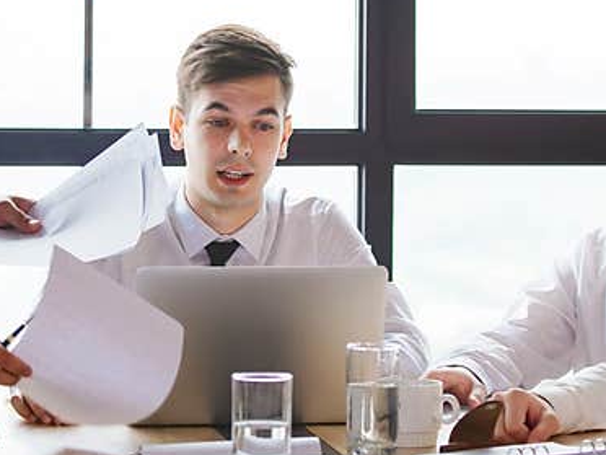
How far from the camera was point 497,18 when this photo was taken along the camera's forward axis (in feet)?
12.0

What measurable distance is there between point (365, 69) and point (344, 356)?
4.30 ft

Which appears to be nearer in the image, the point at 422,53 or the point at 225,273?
the point at 225,273

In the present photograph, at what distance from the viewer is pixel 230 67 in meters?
2.87

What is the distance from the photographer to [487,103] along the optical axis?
365 centimetres

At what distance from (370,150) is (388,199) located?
0.36ft

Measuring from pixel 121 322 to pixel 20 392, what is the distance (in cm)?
36

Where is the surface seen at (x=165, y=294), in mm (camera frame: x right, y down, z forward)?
(-184, 89, 2237)

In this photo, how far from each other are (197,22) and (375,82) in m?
0.39

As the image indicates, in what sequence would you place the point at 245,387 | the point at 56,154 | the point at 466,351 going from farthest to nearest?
the point at 56,154
the point at 466,351
the point at 245,387

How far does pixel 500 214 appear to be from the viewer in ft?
12.1

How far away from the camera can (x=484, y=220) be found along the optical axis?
12.1 feet

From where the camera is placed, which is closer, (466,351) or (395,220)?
(466,351)

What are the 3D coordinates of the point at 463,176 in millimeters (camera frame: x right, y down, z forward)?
(348, -109, 3641)

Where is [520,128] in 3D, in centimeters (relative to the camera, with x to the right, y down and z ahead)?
(47, -21, 361)

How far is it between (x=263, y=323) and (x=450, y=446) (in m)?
0.30

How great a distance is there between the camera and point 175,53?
3532 mm

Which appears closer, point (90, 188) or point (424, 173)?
point (90, 188)

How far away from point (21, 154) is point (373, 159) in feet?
2.42

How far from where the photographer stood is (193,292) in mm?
2245

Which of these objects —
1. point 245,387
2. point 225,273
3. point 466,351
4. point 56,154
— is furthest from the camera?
point 56,154

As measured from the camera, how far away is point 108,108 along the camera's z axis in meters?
3.49

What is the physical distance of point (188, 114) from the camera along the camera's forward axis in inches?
115
